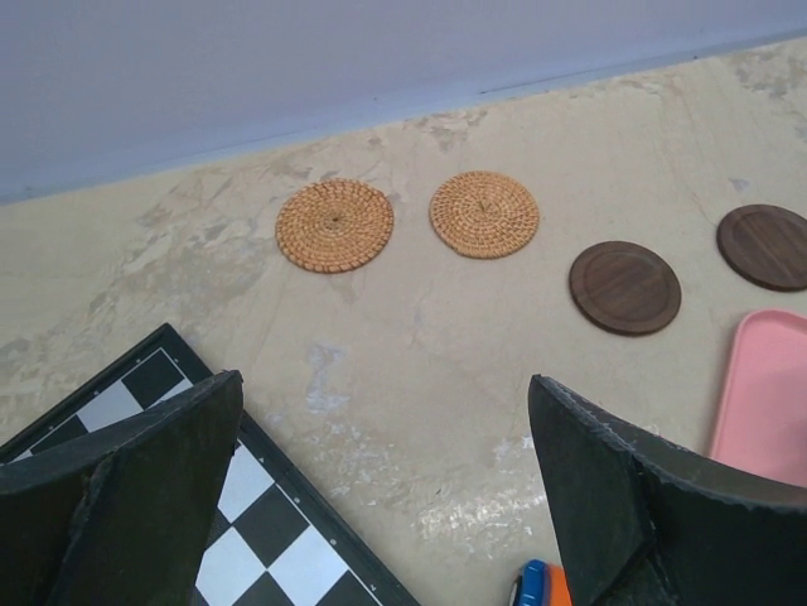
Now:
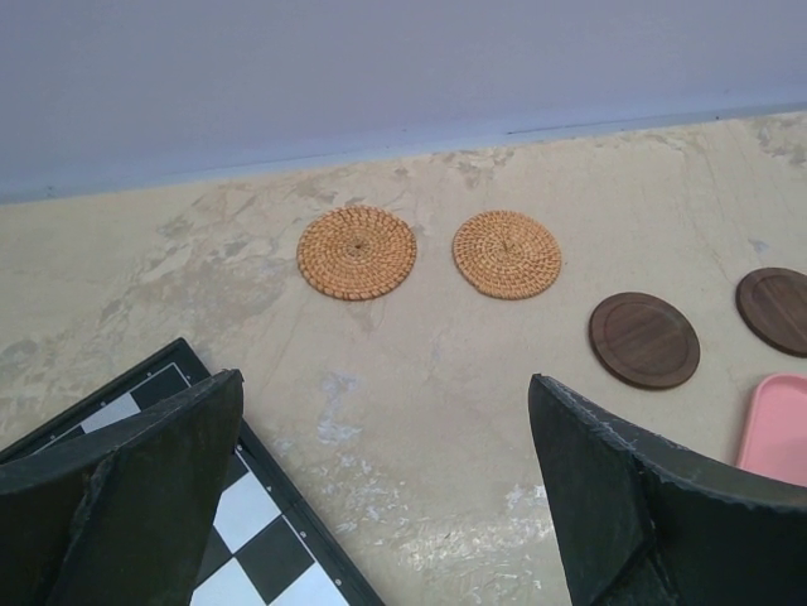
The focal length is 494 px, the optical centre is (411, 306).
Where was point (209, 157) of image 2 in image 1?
[183, 144]
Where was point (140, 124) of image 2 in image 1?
[109, 116]
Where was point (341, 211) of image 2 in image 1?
[316, 186]
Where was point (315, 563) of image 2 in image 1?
[310, 526]
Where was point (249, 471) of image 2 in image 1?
[241, 445]
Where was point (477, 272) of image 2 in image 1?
[454, 234]
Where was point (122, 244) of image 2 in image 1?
[104, 237]
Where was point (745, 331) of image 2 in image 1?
[727, 270]
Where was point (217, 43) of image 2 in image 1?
[174, 26]
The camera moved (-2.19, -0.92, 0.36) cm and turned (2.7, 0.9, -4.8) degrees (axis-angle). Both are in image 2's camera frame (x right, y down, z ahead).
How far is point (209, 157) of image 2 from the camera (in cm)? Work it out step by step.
Match in image 1: (183, 144)
Lens distortion: small
Corrected for the turn = (183, 144) rotated by (-2.7, -0.9, 4.8) degrees = (190, 150)
Parallax in x = 190 - 209 = -19 px
Pixels from centre = 190 - 411 = -221 px
Depth = (focal length × move right - pixels from centre × move ahead) / parallax = (494 × (-2.19) - (-221) × 0.36) / (-19) = (-1081.86 - (-79.56)) / (-19) = -1002.3 / (-19) = 52.8 cm
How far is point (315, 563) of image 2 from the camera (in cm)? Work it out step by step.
Match in image 1: (310, 526)
Lens distortion: small
Corrected for the turn = (310, 526) rotated by (-2.7, -0.9, 4.8) degrees = (280, 545)
Parallax in x = 280 - 315 = -35 px
Pixels from centre = 280 - 411 = -131 px
Depth = (focal length × move right - pixels from centre × move ahead) / parallax = (494 × (-2.19) - (-131) × 0.36) / (-35) = (-1081.86 - (-47.16)) / (-35) = -1034.7 / (-35) = 29.6 cm
